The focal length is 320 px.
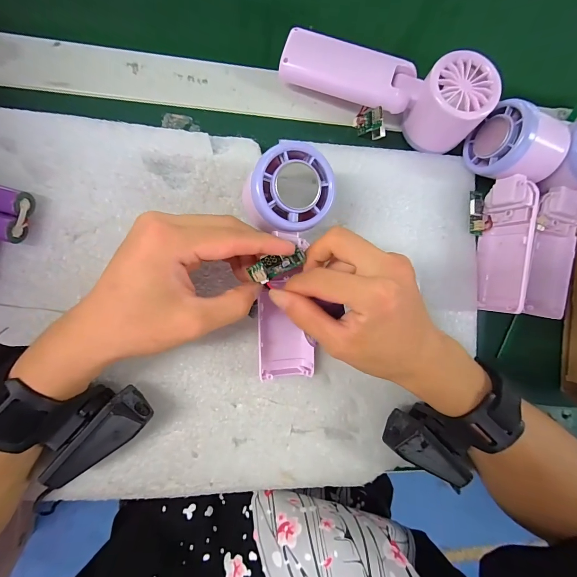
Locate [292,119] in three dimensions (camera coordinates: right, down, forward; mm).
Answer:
(3, -147, 275)

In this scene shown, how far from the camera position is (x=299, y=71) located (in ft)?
0.827

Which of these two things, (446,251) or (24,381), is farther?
(446,251)

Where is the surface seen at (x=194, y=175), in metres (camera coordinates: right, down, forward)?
(-0.074, -0.089, 0.250)

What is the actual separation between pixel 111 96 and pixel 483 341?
0.376 m

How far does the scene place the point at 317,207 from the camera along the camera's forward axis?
0.211 meters

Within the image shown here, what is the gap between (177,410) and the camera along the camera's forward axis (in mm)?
241

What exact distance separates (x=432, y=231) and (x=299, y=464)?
224 mm

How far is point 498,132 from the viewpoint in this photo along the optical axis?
25.1 centimetres

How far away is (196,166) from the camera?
9.87 inches

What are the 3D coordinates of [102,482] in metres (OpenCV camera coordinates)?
(-0.137, 0.143, 0.233)

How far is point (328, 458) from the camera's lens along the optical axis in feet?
0.832

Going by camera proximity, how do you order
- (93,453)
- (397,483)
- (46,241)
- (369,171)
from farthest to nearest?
(397,483), (369,171), (46,241), (93,453)

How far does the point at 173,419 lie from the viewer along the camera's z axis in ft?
0.790

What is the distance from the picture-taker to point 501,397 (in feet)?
0.695

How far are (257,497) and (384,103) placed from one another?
32.6cm

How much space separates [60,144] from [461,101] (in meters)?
0.300

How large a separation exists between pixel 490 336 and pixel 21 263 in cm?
38.5

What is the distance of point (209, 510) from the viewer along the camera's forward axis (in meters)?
0.244

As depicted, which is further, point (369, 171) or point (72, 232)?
point (369, 171)

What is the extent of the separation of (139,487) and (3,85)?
1.061ft

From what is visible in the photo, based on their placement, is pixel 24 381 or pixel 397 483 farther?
pixel 397 483

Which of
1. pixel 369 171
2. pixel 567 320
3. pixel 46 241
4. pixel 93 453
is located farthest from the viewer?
pixel 567 320
